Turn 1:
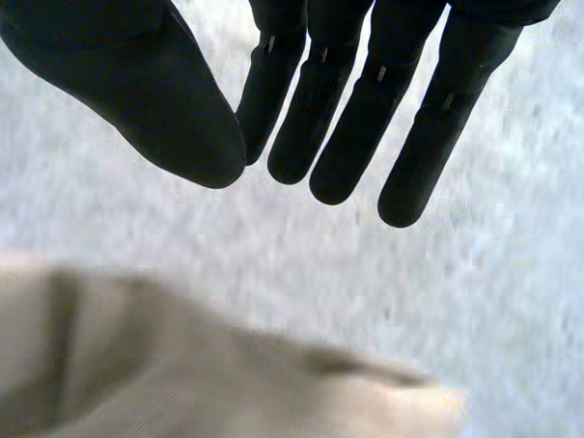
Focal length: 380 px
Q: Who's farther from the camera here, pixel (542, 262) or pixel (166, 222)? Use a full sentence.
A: Of the two, pixel (542, 262) and pixel (166, 222), the farther is pixel (542, 262).
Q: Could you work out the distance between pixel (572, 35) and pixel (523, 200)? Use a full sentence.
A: From pixel (572, 35) to pixel (523, 200) it is 34.6 centimetres.
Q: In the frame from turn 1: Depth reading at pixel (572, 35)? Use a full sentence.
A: Pixel (572, 35) has a depth from the camera of 68.4 centimetres.
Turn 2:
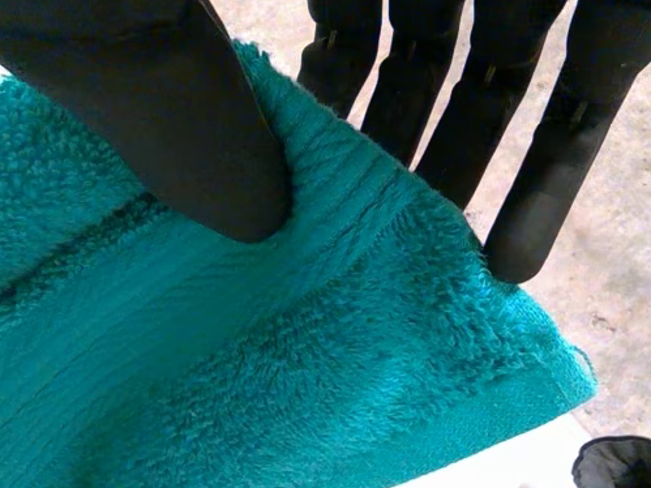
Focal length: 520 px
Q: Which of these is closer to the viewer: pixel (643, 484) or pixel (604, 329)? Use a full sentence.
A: For pixel (643, 484) versus pixel (604, 329), closer to the camera is pixel (643, 484).
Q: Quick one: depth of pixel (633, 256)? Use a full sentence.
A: Seen from the camera, pixel (633, 256) lies at a depth of 56.4 centimetres.
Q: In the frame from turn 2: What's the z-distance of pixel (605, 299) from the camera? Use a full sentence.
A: Pixel (605, 299) lies at roughly 58.4 centimetres from the camera.
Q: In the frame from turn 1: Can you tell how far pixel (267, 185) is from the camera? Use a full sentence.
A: From where the picture was taken, pixel (267, 185) is about 51.7 centimetres away.
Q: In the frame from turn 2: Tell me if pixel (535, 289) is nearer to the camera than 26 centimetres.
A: no
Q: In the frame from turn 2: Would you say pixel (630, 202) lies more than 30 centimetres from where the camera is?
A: yes
